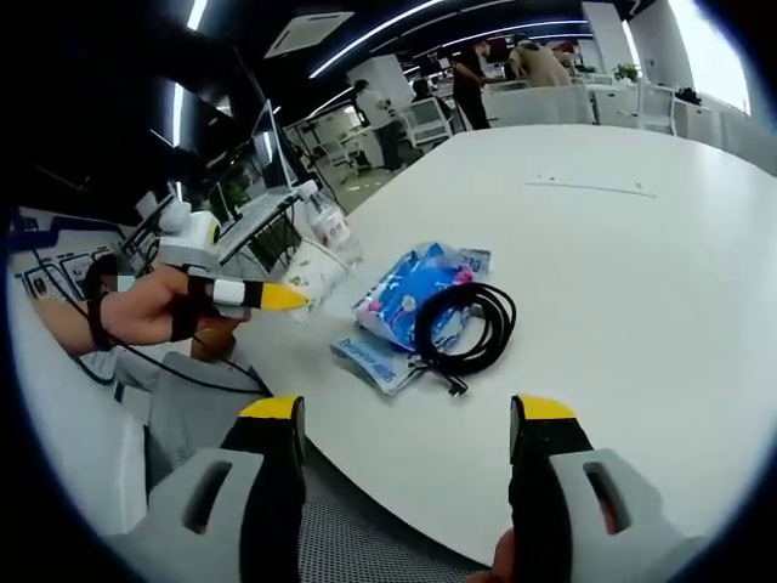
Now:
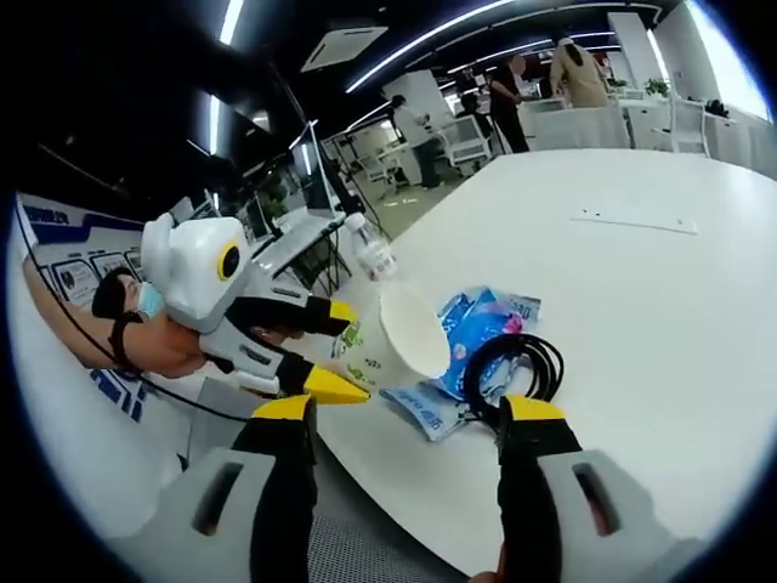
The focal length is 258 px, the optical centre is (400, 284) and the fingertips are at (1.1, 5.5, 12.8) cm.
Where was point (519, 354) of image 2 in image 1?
[470, 304]
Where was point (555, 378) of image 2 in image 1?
[508, 324]
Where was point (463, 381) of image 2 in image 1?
[414, 333]
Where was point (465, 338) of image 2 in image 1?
[414, 290]
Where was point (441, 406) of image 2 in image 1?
[393, 359]
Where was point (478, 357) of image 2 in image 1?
[428, 309]
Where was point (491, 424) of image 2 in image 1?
[444, 373]
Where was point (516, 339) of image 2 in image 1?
[467, 290]
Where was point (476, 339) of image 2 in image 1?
[425, 291]
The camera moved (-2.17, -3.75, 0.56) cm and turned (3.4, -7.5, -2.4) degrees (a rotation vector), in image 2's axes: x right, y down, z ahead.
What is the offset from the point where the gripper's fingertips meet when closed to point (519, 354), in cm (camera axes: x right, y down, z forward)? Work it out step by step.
Same point in image 1: (470, 304)
Lens distortion: too large to triangulate
Depth by eye ≈ 26.8 cm
Right of the camera ≈ 13.7 cm
Down from the camera ≈ 8.1 cm
From the fingertips = (right, down, depth) - fingertips = (13.7, 8.1, 26.8) - (1.1, 5.5, 12.8) = (12.6, 2.6, 14.0) cm
If I closed now, would that point be between the fingertips? no
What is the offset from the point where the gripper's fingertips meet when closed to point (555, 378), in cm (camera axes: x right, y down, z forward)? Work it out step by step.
Same point in image 1: (508, 324)
Lens distortion: too large to triangulate
Depth by eye ≈ 21.9 cm
Right of the camera ≈ 16.1 cm
Down from the camera ≈ 9.8 cm
From the fingertips = (right, down, depth) - fingertips = (16.1, 9.8, 21.9) - (1.1, 5.5, 12.8) = (15.0, 4.3, 9.1) cm
If I closed now, would that point be between the fingertips? no
